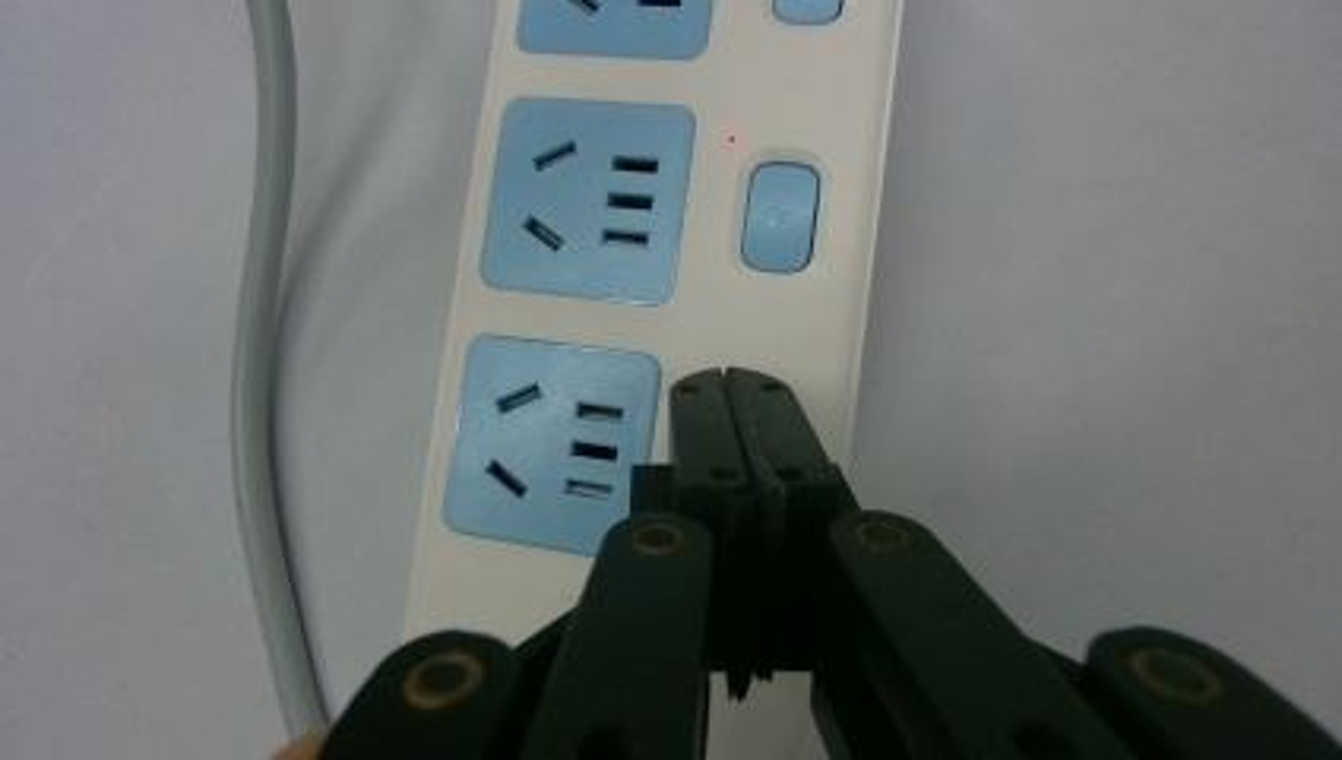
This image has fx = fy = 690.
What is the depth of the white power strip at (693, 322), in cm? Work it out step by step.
Real span ~ 6.9 cm
Edge pixels: (457, 293), (859, 343)
Apparent span = sqrt((859 - 457)**2 + (343 - 293)**2) = 405 px
Distance = focal length * real span / apparent span = 690 * 6.9 / 405 = 11.8 cm
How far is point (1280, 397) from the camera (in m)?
0.125
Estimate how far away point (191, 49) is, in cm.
16.7
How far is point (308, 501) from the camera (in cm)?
15.3
